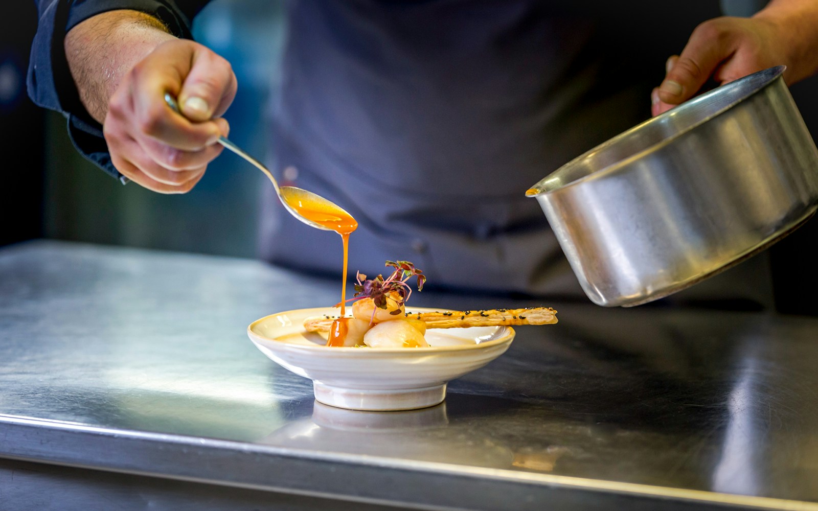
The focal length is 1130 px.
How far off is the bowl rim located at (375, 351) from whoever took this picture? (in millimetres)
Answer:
738 millimetres
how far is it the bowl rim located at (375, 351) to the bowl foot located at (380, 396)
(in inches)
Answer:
2.5 inches
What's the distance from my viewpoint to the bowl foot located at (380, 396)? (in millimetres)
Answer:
790 millimetres
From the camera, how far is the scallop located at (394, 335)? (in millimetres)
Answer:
774 millimetres
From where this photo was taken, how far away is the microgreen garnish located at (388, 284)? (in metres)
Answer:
0.819 metres
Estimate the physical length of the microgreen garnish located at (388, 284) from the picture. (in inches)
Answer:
2.7 inches
